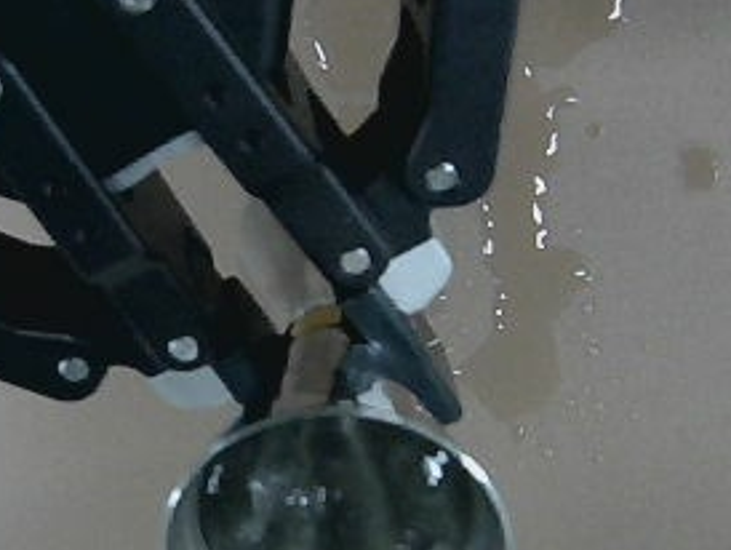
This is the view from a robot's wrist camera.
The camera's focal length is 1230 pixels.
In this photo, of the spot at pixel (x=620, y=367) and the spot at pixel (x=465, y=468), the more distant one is the spot at pixel (x=620, y=367).
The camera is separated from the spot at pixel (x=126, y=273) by 0.181 m.
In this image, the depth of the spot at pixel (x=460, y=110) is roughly 0.176 m.
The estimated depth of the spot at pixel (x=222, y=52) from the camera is 0.161 m.
